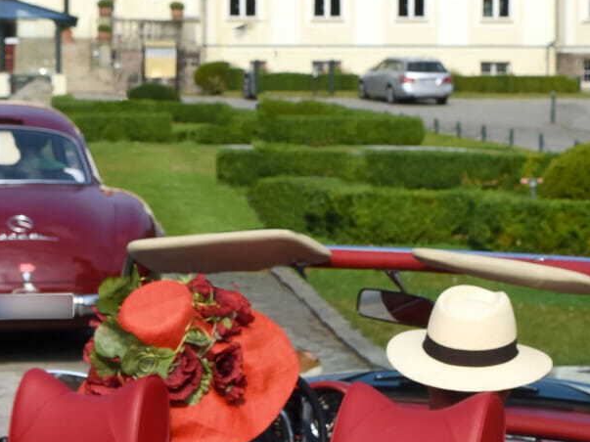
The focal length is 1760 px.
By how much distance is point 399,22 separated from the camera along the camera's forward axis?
205 feet

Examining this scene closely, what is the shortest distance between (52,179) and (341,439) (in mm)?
8416

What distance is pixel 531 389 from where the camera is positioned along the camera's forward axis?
15.4 ft

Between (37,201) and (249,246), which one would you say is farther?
(37,201)

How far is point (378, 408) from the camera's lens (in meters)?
3.61

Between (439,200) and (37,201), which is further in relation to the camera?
(439,200)

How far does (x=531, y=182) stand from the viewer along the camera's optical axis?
2018cm

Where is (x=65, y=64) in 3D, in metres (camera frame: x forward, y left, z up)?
(56.42, 7.38, 5.04)

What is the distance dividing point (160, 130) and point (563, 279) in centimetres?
3065

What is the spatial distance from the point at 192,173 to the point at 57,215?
16.1 metres

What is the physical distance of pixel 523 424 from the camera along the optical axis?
14.9ft

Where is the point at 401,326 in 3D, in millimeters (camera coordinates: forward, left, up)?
(4161, -251, -248)

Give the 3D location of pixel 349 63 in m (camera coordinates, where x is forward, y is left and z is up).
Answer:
(62.27, -1.92, 5.56)

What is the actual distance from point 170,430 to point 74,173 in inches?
326

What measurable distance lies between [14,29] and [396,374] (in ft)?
180

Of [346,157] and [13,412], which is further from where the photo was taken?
[346,157]

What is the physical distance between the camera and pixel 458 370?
147 inches

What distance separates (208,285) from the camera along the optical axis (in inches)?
160

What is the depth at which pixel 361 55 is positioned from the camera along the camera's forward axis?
62410 millimetres

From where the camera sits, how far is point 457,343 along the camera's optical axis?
3.74m

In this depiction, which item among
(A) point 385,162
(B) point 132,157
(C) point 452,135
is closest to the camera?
(A) point 385,162

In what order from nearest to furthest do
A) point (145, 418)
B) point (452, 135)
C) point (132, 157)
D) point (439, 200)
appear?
point (145, 418), point (439, 200), point (132, 157), point (452, 135)

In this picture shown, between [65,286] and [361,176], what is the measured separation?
541 inches
